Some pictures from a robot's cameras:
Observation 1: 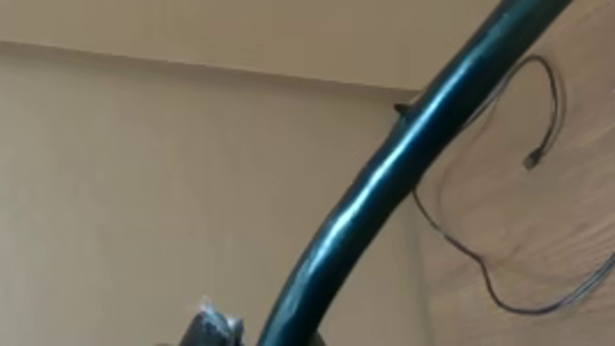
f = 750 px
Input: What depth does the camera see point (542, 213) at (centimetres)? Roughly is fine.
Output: 85
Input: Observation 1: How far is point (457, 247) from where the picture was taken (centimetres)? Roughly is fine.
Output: 100
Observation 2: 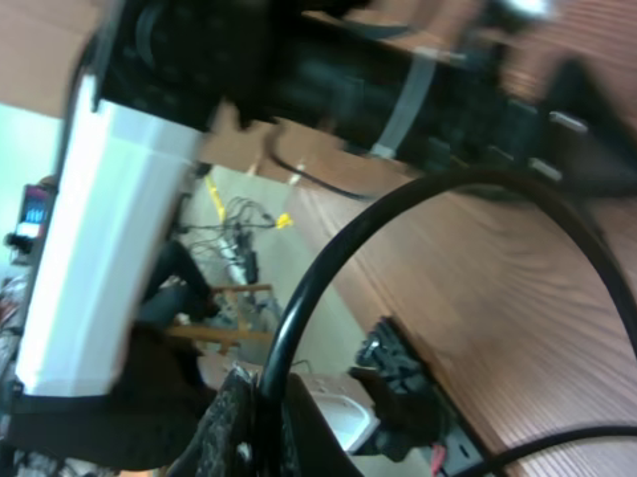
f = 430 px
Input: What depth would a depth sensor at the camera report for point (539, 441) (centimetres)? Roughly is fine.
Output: 47
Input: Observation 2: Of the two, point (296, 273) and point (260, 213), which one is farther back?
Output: point (260, 213)
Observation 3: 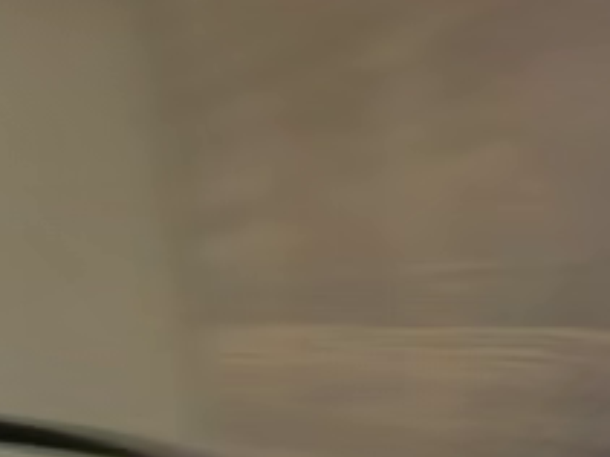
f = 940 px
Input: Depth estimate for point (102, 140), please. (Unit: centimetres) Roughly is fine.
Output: 98
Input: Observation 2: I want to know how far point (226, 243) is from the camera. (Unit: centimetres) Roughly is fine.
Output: 315
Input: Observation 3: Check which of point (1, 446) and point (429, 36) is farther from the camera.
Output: point (1, 446)
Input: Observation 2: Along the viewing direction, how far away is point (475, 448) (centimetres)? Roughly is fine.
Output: 50
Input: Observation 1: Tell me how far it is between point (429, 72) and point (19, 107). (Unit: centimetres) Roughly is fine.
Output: 55
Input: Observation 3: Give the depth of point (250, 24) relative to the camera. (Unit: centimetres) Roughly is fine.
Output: 91
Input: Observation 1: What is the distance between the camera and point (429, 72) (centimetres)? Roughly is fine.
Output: 101
